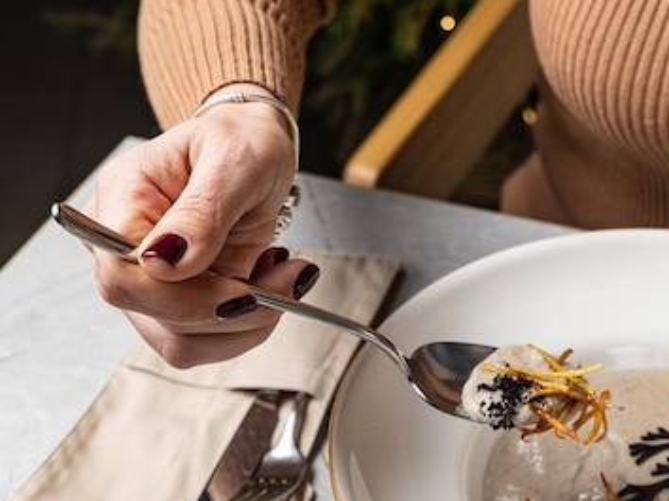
[request] What's the spatial distance between the knife at x=227, y=477 and the metal spoon at x=418, y=367?
[reply] Roughly 8.7 cm.
[request] Depth to the knife at x=227, y=477, please.
[reply] Roughly 78.9 cm.
[request] how far is it the surface at x=547, y=324 to the surface at x=618, y=337
[reply] Roughly 3.1 cm.
[request] what is distance of the surface at x=547, y=324 to the camera
[reply] Roughly 84.5 cm.
[request] At what distance from the camera does the metal spoon at x=418, y=367 appear?
[reply] Roughly 79.9 cm.
[request] Tell me if the surface at x=509, y=363 is nearer to the camera than 120 cm. True or false?
[reply] True.
[request] For this image, determine the depth of the surface at x=618, y=337.
[reply] Roughly 84.3 cm.
[request] please estimate depth for the surface at x=116, y=363
[reply] Roughly 86.9 cm.
